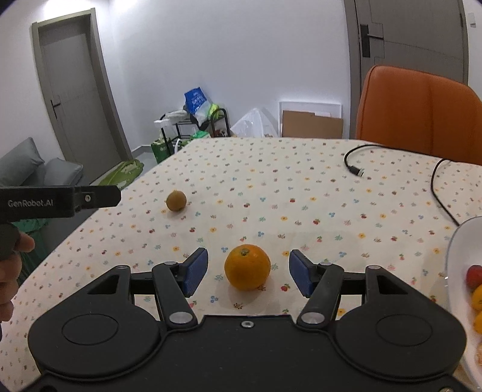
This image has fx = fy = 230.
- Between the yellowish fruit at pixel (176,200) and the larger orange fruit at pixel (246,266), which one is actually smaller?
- The yellowish fruit.
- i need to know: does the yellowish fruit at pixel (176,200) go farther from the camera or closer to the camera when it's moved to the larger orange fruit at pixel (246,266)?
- Closer.
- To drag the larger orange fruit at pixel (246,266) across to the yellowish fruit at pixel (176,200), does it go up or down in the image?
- Up.
